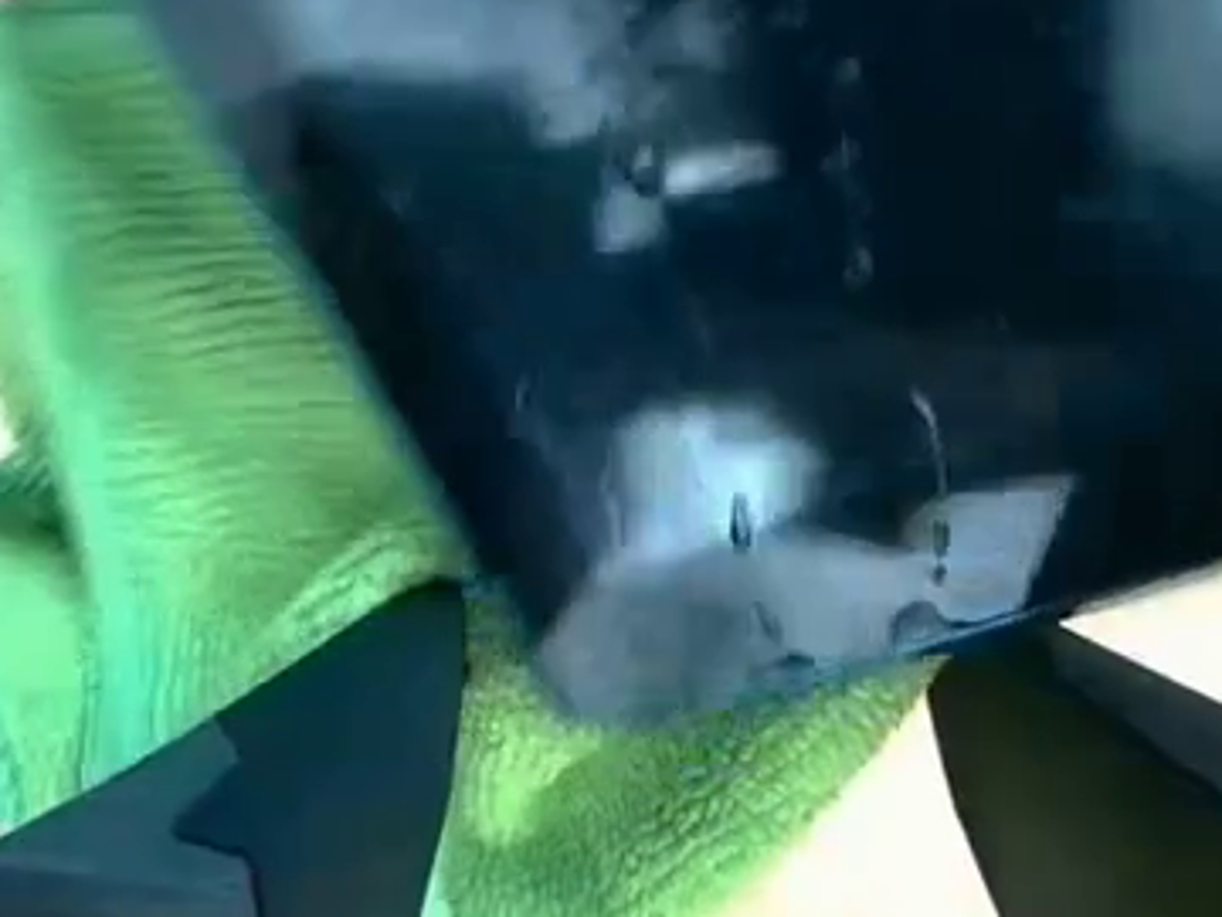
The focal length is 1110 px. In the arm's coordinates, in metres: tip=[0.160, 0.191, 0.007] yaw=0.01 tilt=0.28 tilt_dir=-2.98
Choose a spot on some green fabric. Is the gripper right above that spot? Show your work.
Green fabric: at (130, 568)
Spot straight below the gripper: (726, 633)
Offset right in the picture: about -0.059 m
Offset up in the picture: about 0.005 m
Picture right, in the arm's axes = (cos(yaw), sin(yaw)) = (cos(0.01), sin(0.01)) = (1.000, 0.010)
Picture up, in the arm's axes = (-sin(yaw), cos(yaw)) = (-0.010, 1.000)
Move = offset right * picture right + offset up * picture up = -0.059 * (1.000, 0.010) + 0.005 * (-0.010, 1.000) = (-0.059, 0.004) m
New position = tip + move = (0.160, 0.191) + (-0.059, 0.004) = (0.101, 0.195) m
Length of the move = sqrt((-0.059)^2 + 0.004^2) = 0.059 m
Lined up (within 0.02 m)? 0.059 >= 0.02, so no
